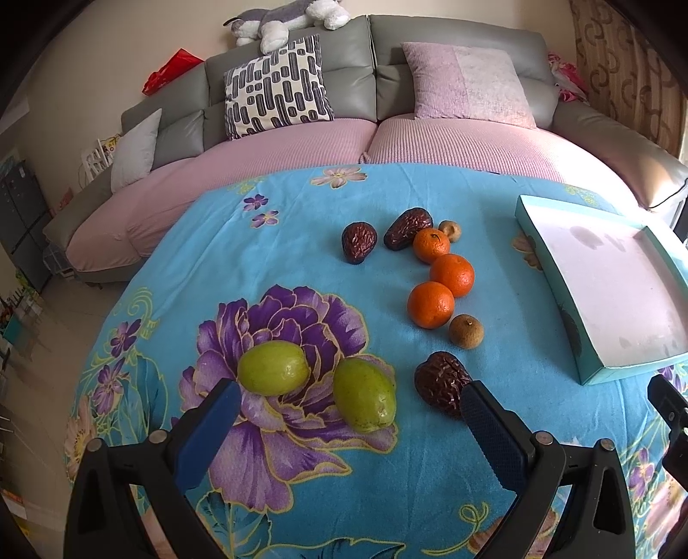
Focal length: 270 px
Question: From the spot at pixel (489, 199), how far is the spot at pixel (425, 347)? [centimeters]
Answer: 25.1

Question: How far off is the spot at pixel (560, 198) from the spot at pixel (430, 229)? [centimeters]
Answer: 28.3

Question: i need the depth for the spot at pixel (430, 229)
[centimeters]
Answer: 24.1

Question: Need depth of the spot at pixel (560, 198) from the camera. [centimeters]
Answer: 29.6

Question: Range to the spot at pixel (265, 227)? [centimeters]
Answer: 31.7

Question: Note to self: check how much farther the spot at pixel (489, 199) is from the camera than the spot at pixel (425, 347). [centimeters]
Answer: 11.7

Question: The spot at pixel (264, 226) — depth? [centimeters]
Answer: 32.0

